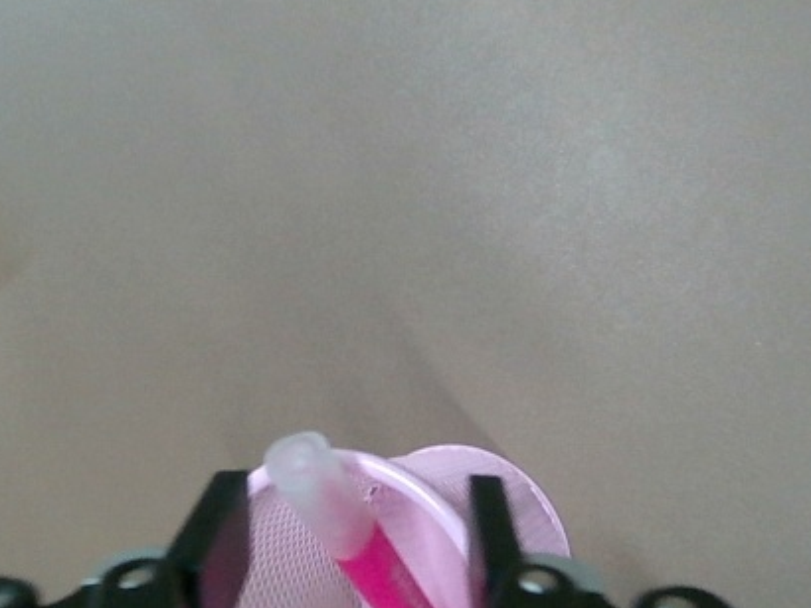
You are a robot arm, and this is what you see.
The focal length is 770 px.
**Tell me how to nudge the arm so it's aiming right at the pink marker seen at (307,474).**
0.011 meters left and 0.012 meters up

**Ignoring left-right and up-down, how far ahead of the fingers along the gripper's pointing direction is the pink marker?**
0.010 meters

